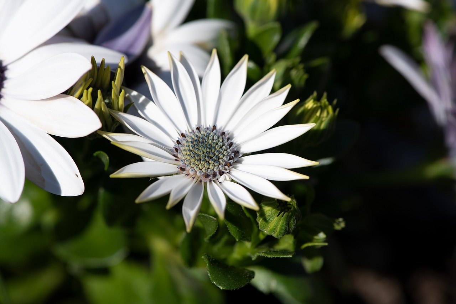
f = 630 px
Q: Give an estimate of the distance between the flower center disc seen at (205, 153) and the partial white flower petal seen at (47, 77).
A: Approximately 46 mm.
Q: How far does the white daisy flower seen at (208, 137) lie from the point of view of this shot?
A: Roughly 175 mm from the viewpoint.
Q: Is the flower center disc seen at (205, 153) out past 90 mm from the camera? Answer yes or no.
A: Yes.
Q: If you measured straight from the green leaf seen at (227, 274) to the white daisy flower seen at (208, 137) with a ruler, what would you get?
A: About 39 mm apart.
